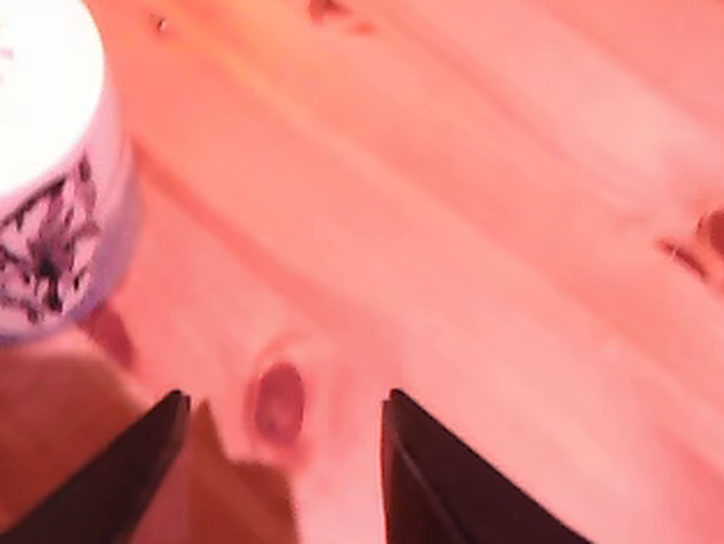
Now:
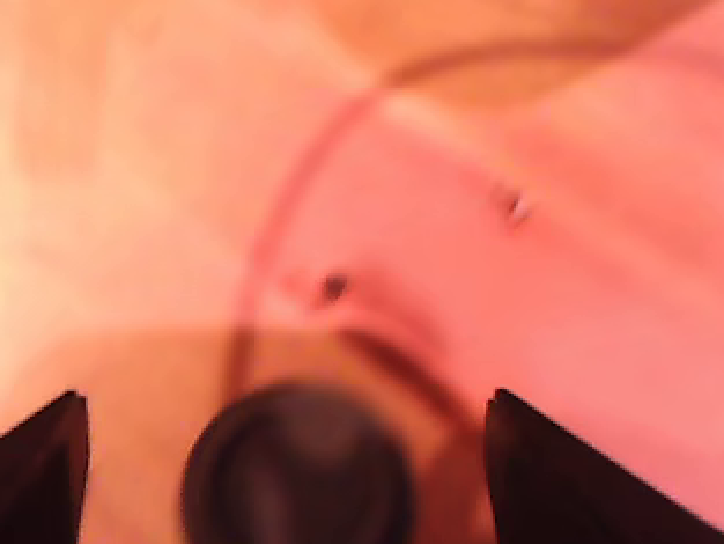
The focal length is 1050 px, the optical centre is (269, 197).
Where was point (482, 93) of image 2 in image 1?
out of view
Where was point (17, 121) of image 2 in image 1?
out of view
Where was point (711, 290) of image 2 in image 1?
[267, 82]
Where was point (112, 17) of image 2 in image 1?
out of view
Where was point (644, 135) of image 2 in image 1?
out of view
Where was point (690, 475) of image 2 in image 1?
[236, 177]
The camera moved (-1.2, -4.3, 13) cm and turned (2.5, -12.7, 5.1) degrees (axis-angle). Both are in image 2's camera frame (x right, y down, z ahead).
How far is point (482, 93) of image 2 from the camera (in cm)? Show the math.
In image 1: out of view, so can't triangulate
Estimated depth: about 22.5 cm
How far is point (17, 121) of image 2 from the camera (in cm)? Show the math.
In image 1: out of view, so can't triangulate
Estimated depth: about 24.0 cm
